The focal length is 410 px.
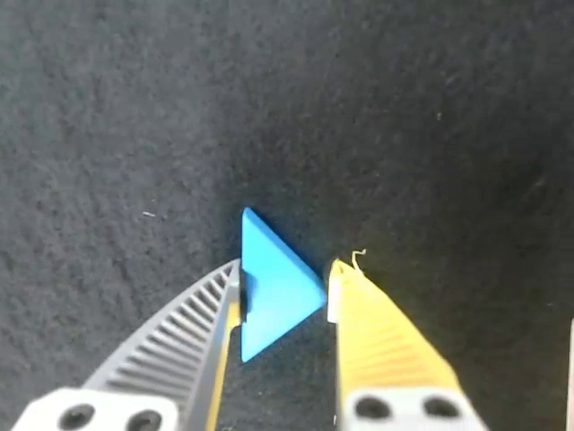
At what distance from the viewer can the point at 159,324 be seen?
0.09m

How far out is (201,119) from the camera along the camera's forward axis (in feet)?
0.32

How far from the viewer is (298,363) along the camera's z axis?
12.3 cm

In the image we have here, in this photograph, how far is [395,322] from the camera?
97 millimetres

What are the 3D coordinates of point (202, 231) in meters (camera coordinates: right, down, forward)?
(-0.020, 0.006, 0.109)

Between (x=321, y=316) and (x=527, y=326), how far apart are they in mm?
58

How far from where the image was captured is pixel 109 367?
82 mm

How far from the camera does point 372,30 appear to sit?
88 mm

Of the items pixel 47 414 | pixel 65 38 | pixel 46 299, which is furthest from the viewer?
pixel 46 299

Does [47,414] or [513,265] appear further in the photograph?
[513,265]

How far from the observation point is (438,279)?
0.11 meters

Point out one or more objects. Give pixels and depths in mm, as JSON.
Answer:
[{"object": "blue triangle", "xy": [273, 287], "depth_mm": 109}, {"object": "black cloth", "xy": [404, 135], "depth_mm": 97}]

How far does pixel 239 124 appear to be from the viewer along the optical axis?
0.10 meters

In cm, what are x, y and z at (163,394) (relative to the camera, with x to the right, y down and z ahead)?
(-2.1, 3.4, 7.7)

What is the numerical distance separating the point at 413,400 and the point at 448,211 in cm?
4.9

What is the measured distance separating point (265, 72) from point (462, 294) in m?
0.08

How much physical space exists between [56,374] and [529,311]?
0.461 ft

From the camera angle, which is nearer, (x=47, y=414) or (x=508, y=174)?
(x=47, y=414)
